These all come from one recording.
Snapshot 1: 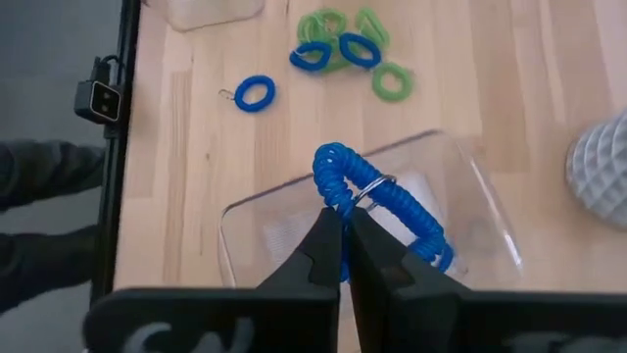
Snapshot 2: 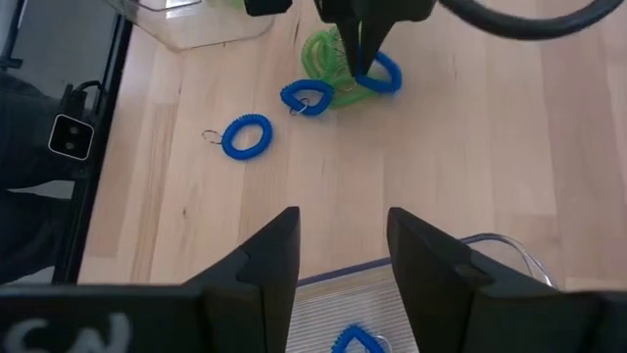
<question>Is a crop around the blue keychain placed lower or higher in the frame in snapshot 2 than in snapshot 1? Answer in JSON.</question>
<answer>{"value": "lower"}</answer>
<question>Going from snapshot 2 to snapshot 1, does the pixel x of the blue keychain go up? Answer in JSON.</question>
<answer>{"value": "yes"}</answer>
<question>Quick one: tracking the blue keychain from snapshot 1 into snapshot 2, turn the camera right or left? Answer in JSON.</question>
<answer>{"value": "left"}</answer>
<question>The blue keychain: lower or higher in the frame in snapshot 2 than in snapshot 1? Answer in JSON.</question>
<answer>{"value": "lower"}</answer>
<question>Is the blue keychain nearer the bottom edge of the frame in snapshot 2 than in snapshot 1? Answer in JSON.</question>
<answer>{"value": "yes"}</answer>
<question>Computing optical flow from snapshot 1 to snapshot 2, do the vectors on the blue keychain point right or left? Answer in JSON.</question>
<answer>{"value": "left"}</answer>
